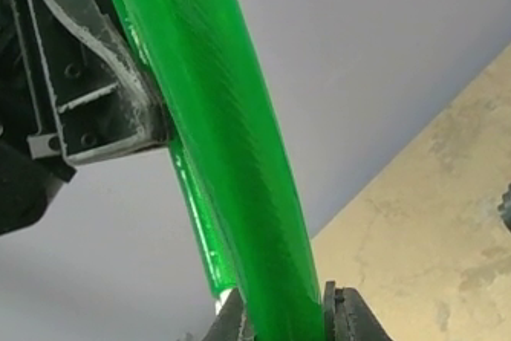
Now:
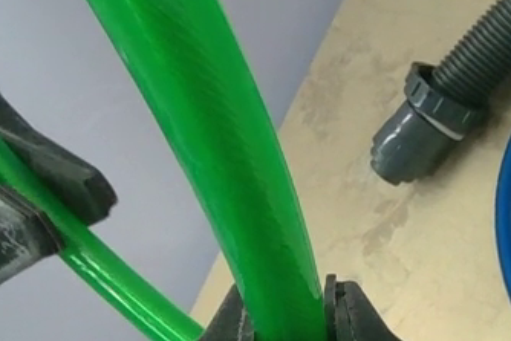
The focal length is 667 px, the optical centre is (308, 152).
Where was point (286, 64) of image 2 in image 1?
[430, 92]
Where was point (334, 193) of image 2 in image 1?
[444, 224]
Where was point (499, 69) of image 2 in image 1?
out of view
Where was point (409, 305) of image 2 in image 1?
out of view
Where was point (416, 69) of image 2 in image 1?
out of view
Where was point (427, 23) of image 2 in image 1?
out of view
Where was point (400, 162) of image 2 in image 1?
out of view
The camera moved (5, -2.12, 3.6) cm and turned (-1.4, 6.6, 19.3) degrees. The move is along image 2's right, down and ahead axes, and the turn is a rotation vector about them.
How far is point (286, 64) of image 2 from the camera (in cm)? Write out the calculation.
In image 1: (430, 92)
Lens distortion: small
Corrected for the turn = (430, 92) rotated by (1.4, -6.6, -19.3) degrees = (325, 53)
Shift in x = 325 - 286 = 39 px
Pixels from centre = 325 - 308 = 17 px
Depth = (focal length * move right - pixels from centre * move ahead) / shift = (667 * 5 - 17 * 3.6) / 39 = (3335 - 61.2) / 39 = 3273.8 / 39 = 83.9 cm
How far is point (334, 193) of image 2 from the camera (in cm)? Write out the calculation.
In image 1: (444, 224)
Lens distortion: small
Corrected for the turn = (444, 224) rotated by (1.4, -6.6, -19.3) degrees = (380, 171)
Shift in x = 380 - 334 = 46 px
Pixels from centre = 380 - 308 = 72 px
Depth = (focal length * move right - pixels from centre * move ahead) / shift = (667 * 5 - 72 * 3.6) / 46 = (3335 - 259.2) / 46 = 3075.8 / 46 = 66.9 cm
